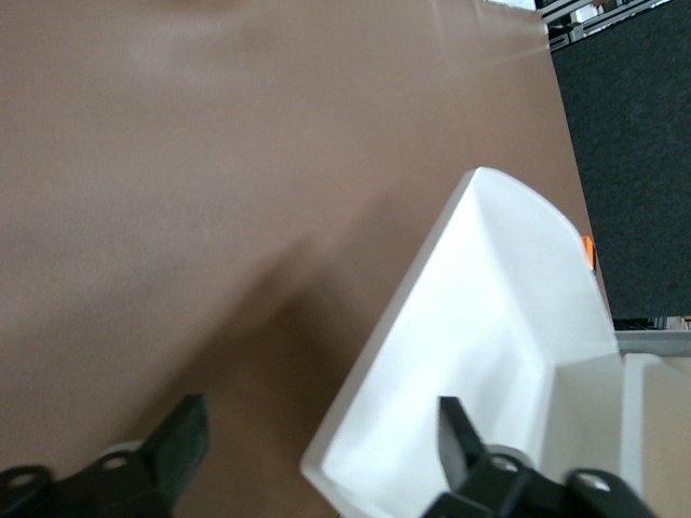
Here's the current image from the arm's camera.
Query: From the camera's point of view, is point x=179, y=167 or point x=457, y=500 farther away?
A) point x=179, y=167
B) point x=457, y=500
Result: A)
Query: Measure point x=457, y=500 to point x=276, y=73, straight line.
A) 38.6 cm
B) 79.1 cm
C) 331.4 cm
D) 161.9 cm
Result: A)
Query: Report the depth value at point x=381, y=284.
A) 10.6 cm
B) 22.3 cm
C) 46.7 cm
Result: C)
